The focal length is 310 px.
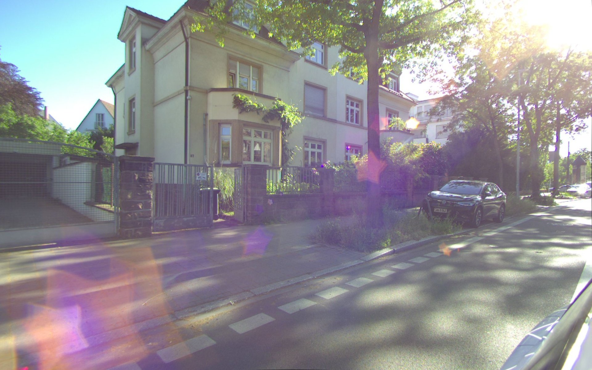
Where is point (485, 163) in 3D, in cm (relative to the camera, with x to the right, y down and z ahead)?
(1668, -146, 2643)

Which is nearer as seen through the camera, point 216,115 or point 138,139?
point 216,115

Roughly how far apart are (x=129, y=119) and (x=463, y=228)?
17.2m

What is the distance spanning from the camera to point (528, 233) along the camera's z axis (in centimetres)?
921

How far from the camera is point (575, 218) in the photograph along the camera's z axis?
42.5 ft

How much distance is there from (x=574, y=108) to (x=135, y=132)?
4010cm

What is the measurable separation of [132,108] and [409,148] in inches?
709

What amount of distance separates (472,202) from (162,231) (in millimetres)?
9938

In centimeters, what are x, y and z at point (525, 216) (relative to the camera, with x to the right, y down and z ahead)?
(1077, 154, 1411)

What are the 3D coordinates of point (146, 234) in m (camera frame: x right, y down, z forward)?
(-3.40, 1.20, 7.16)

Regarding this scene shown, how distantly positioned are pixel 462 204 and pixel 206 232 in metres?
8.55

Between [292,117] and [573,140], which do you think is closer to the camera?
[292,117]

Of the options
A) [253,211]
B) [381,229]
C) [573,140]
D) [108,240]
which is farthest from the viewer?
[573,140]

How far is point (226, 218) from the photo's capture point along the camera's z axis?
1072cm

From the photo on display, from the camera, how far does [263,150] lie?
58.9 feet

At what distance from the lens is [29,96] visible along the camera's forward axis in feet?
122

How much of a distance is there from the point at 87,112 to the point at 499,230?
2420 inches

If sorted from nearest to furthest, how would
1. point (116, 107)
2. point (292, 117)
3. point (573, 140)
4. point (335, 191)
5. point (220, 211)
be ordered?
point (220, 211) → point (335, 191) → point (292, 117) → point (116, 107) → point (573, 140)

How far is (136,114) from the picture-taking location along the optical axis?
1620cm

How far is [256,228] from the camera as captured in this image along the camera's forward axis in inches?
329

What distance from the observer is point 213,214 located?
34.5 ft

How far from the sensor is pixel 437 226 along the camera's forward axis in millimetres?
9068

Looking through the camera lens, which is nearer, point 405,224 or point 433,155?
point 405,224
